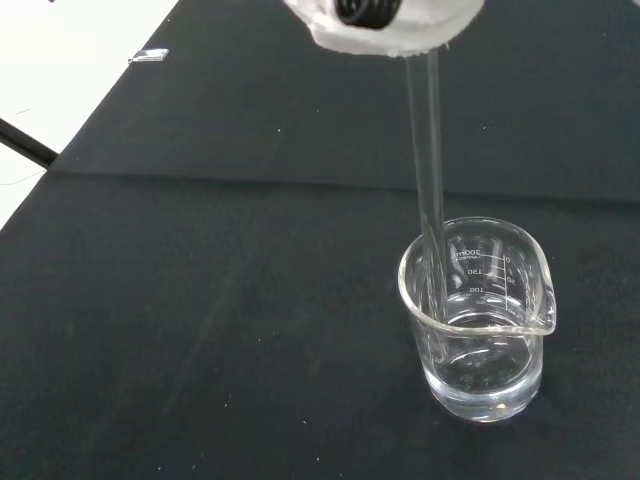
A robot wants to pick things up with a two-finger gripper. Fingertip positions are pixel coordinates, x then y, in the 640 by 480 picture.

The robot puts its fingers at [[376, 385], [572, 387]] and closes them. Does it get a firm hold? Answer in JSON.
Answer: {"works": false, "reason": "slips"}

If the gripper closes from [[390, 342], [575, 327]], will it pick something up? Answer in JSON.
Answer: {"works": true}

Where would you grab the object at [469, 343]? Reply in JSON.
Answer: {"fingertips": [[386, 311], [571, 299]]}

